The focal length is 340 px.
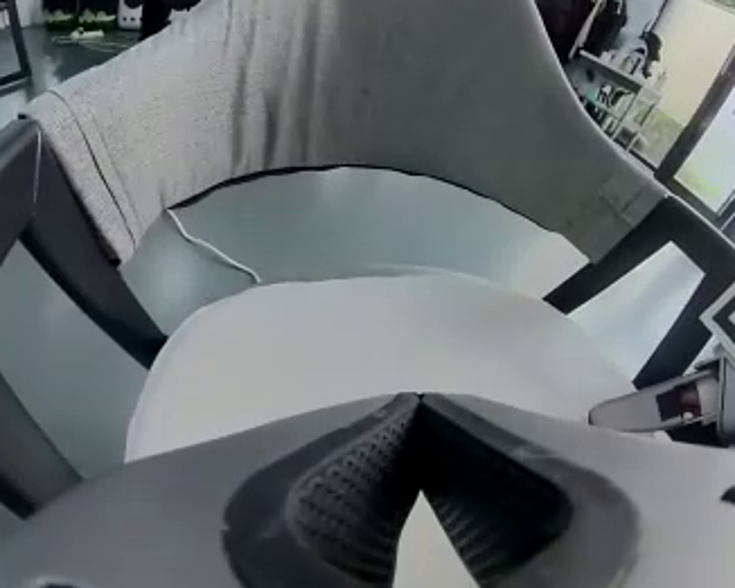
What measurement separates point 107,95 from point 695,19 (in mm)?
4204

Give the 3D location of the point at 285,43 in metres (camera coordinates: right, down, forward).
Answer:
(-0.074, -0.202, 0.234)

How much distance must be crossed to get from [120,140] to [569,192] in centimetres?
38.5

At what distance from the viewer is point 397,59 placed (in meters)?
0.28

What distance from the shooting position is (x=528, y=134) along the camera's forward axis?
12.06 inches

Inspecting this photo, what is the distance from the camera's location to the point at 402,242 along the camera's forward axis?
1.12 metres

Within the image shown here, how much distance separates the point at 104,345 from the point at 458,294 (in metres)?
0.78

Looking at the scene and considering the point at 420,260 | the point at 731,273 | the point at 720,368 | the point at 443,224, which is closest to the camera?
the point at 720,368

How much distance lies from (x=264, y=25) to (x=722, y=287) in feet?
1.47

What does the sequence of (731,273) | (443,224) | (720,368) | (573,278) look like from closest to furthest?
(720,368)
(731,273)
(573,278)
(443,224)

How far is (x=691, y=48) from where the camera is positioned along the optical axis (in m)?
1.78

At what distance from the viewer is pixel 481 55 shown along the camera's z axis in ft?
0.91

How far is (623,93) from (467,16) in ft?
9.95

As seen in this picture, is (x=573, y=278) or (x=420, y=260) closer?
(x=573, y=278)

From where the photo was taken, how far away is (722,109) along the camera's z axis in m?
1.75

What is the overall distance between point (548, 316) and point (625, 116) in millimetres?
3056

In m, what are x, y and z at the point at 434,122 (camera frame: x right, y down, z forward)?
(0.068, -0.180, 0.323)

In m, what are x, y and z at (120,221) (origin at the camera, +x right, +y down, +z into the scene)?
(-0.149, -0.038, 0.182)

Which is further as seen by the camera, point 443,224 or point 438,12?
point 443,224

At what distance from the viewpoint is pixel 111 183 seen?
0.16 m

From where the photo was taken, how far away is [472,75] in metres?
0.29

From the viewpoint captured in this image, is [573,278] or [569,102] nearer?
[569,102]

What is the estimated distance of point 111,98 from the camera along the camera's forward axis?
5.65 inches
